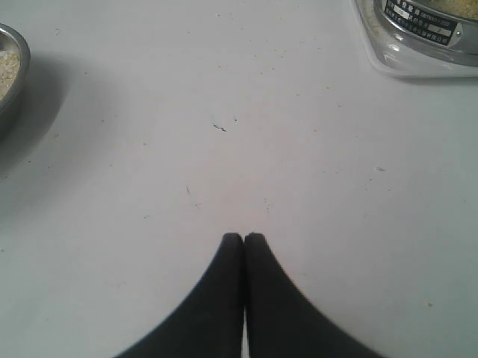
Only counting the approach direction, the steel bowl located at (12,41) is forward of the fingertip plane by 27.3cm.
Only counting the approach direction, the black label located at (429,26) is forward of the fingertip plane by 27.0cm.
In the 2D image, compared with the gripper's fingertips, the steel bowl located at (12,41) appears higher.
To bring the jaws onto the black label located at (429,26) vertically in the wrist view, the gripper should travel 6.9cm up.
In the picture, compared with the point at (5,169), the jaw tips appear lower.
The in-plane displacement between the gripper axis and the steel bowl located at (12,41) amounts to 21.8cm left and 5.6cm up.
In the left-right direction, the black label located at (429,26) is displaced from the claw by 17.8cm right.
